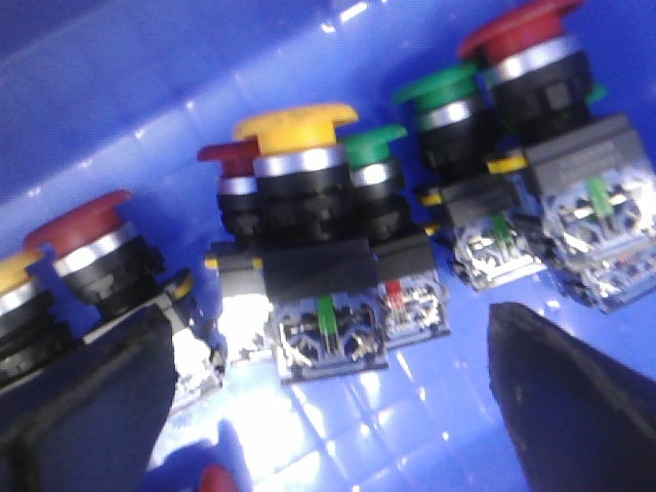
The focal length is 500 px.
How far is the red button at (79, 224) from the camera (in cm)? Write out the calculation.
True span: about 1.1 cm
Opposite edges: (72, 210), (88, 243)
Span in pixels = sqrt((88 - 72)^2 + (243 - 210)^2) = 37 px
Distance from the camera = focal length * true span / span in pixels = 500 * 1.1 / 37 = 14.9 cm
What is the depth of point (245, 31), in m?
0.20
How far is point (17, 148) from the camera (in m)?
0.19
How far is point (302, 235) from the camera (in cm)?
14.9
